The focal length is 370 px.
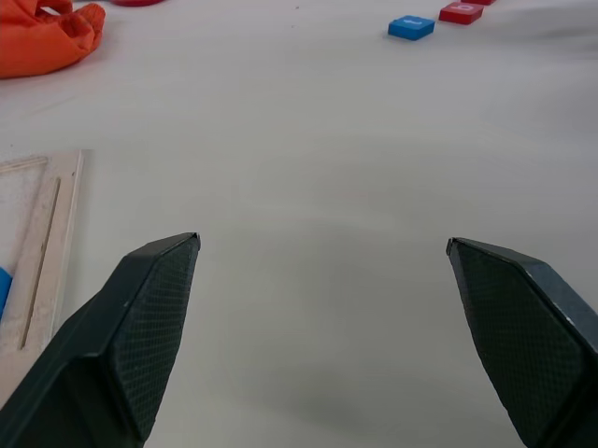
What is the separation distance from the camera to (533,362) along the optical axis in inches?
2.61

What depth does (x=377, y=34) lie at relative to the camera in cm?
34.1

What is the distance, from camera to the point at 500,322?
0.076 m

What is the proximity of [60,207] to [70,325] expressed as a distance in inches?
6.94

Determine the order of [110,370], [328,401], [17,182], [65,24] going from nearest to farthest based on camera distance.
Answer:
[110,370]
[328,401]
[17,182]
[65,24]

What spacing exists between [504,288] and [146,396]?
7.3cm

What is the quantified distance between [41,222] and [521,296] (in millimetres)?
223

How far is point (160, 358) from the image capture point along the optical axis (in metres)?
0.073

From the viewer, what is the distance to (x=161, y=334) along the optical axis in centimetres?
7.3

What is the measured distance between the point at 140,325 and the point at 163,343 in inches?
0.48

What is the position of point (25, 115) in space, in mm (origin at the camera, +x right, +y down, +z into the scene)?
(-222, -92, 298)

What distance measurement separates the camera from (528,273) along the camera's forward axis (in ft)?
0.229

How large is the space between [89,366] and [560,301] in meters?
0.078

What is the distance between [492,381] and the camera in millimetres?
79

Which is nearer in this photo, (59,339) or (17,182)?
(59,339)

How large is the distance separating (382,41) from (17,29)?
31.8 centimetres

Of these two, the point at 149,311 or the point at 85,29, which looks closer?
the point at 149,311

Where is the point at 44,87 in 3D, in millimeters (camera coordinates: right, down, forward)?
(-235, -130, 339)

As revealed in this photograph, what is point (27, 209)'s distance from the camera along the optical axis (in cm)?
20.8

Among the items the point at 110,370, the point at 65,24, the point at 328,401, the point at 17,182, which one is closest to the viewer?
the point at 110,370

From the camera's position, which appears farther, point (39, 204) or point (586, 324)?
point (39, 204)

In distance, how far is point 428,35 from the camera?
32.7cm

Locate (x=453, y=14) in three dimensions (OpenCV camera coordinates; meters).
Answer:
(0.146, -0.198, 0.337)
